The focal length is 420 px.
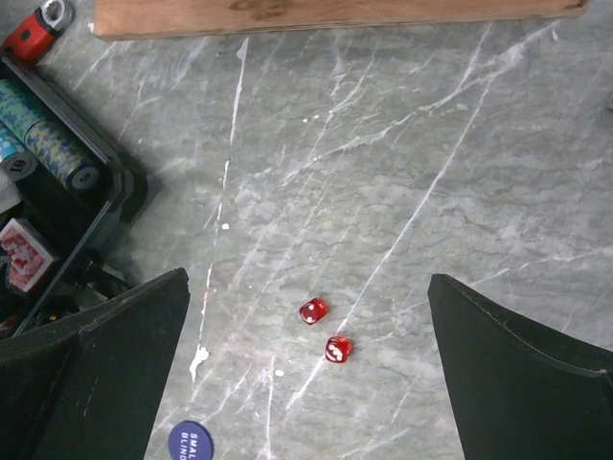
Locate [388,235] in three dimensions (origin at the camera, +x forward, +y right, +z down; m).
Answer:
(0.348, 0.069, 0.004)

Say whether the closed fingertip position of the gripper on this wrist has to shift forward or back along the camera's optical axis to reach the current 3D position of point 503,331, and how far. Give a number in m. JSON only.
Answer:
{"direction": "back", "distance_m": 0.061}

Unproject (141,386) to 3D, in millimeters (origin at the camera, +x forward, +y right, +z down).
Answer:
(114, -45, 43)

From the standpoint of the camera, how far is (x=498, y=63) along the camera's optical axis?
1.052 feet

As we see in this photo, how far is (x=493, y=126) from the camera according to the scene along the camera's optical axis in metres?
0.32

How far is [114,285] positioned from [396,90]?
1.027 feet

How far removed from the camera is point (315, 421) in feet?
1.21

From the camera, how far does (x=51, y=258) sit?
0.41 metres

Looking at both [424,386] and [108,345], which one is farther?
[424,386]

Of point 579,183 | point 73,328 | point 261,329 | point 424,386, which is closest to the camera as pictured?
point 73,328

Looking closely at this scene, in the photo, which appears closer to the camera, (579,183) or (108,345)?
(108,345)

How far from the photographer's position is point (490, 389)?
0.09m

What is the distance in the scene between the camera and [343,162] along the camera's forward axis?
35.9 centimetres

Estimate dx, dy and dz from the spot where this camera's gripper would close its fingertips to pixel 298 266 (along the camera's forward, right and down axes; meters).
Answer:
(0.223, -0.007, 0.015)

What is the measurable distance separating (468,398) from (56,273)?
1.366 ft

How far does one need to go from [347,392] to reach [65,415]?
1.009 feet

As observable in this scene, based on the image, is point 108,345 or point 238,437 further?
point 238,437

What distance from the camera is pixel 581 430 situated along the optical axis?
0.06 m

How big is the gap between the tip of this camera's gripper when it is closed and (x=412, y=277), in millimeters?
213

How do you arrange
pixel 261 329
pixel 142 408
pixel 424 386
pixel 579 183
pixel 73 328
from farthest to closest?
1. pixel 261 329
2. pixel 424 386
3. pixel 579 183
4. pixel 142 408
5. pixel 73 328

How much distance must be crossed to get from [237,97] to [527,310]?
310 millimetres

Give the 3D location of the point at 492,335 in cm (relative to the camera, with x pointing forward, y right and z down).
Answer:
(9.2, 4.2, 2.4)

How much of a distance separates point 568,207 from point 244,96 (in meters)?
0.29

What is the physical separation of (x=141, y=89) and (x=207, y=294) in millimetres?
215

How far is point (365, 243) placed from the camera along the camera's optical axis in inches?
13.93

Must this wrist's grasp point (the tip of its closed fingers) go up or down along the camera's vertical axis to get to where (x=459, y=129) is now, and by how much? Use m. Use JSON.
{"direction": "up", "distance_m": 0.099}

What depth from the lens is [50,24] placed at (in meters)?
0.44
